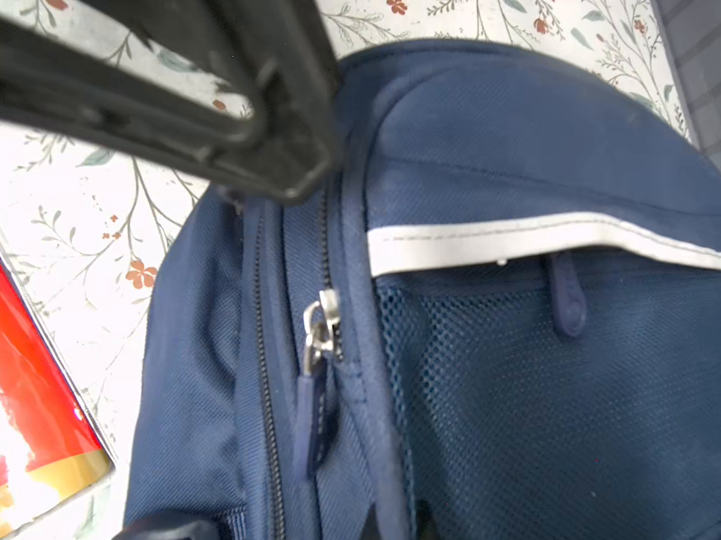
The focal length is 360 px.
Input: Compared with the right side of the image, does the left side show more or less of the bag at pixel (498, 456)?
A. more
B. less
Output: B. less
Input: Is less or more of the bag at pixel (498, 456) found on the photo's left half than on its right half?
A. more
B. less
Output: B. less
